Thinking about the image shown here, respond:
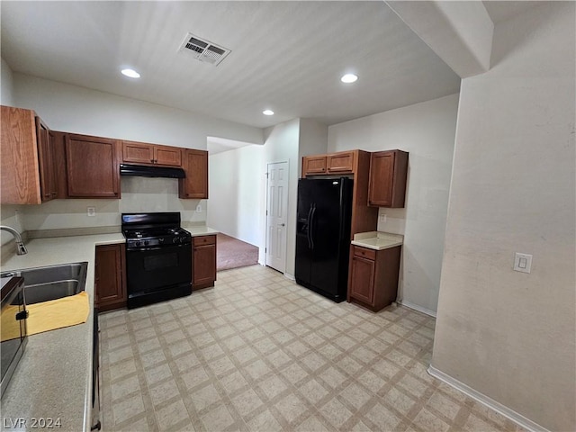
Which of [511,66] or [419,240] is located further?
[419,240]

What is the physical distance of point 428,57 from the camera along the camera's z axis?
6.88 feet

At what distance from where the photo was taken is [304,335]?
2660mm

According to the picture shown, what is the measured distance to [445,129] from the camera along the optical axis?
297 centimetres

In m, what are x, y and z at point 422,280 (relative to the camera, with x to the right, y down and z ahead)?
(1.78, 0.85, 3.25)

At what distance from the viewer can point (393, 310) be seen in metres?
3.31

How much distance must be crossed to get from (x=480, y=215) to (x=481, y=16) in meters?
1.32

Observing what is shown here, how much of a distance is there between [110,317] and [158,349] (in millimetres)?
971

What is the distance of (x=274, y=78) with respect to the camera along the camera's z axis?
261 cm

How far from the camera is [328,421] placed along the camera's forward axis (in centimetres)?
169

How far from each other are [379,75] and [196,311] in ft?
11.0

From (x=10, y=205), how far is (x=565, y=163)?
14.7 feet

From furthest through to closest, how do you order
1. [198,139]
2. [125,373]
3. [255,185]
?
[255,185] > [198,139] > [125,373]

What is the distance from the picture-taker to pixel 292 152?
412cm

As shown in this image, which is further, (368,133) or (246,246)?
(246,246)

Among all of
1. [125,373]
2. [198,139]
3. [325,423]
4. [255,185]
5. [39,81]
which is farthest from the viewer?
[255,185]

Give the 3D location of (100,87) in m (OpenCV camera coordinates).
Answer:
(-2.30, -1.57, 3.02)

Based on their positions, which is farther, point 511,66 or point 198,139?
point 198,139

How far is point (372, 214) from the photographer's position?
3.60 meters

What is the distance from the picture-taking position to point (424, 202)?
319 cm

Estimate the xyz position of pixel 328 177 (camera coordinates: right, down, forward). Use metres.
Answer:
(0.62, -0.59, 3.78)

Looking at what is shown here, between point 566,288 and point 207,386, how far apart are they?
2565 millimetres

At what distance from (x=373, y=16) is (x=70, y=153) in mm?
3380
